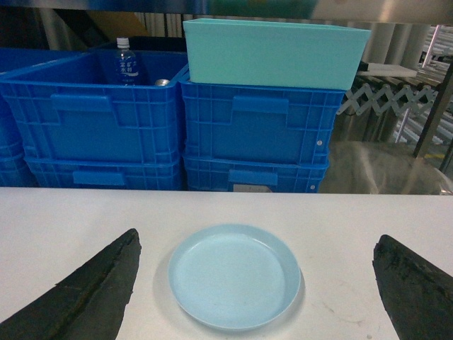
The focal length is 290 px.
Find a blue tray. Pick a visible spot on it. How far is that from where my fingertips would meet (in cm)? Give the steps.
Where the fingertips would meet: pixel (255, 240), depth ~ 10.1 cm
Blue tray: pixel (236, 275), depth ~ 40.7 cm
Ahead = object depth - fingertip depth = 40.7 - 10.1 = 30.6 cm
Right of the fingertips ~ 0.0 cm
Down from the fingertips ~ 12.0 cm
Straight-line distance = sqrt(ahead**2 + right**2 + down**2) = sqrt(30.6**2 + 0.0**2 + 12.0**2) = 32.9 cm
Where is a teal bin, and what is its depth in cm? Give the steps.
Pixel: (272, 50)
Edges: (187, 50), (360, 58)
Size in the image = sqrt((360 - 187)**2 + (58 - 50)**2) = 173 px
Actual size ~ 30.2 cm
Distance = focal length * actual size / size in the image = 290 * 30.2 / 173 = 50.6 cm
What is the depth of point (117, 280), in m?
0.083
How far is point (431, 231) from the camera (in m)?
0.517
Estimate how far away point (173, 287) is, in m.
0.378
